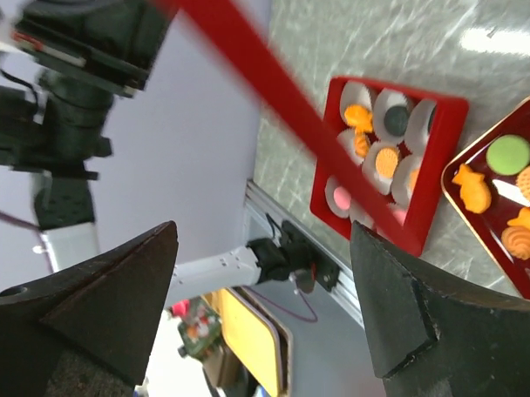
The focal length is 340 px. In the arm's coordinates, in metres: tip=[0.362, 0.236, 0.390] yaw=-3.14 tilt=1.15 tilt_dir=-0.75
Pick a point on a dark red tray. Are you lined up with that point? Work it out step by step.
Dark red tray: pixel (526, 123)
Spot straight below the gripper: right of the image
Gap right in the image ≈ -0.060 m
Gap up in the image ≈ 0.041 m
Image right, in the arm's axes = (cos(yaw), sin(yaw)) = (cos(-3.14), sin(-3.14)) = (-1.000, -0.002)
Image up, in the arm's axes = (-sin(yaw), cos(yaw)) = (0.002, -1.000)
Move = gap right · image right + gap up · image up = -0.060 · (-1.000, -0.002) + 0.041 · (0.002, -1.000) = (0.060, -0.041) m
Target = tip + move = (0.362, 0.236) + (0.060, -0.041) = (0.422, 0.195) m
Distance to move = √(0.060² + (-0.041)²) = 0.073 m
Lined up (within 0.02 m)? 0.073 ≥ 0.02, so no
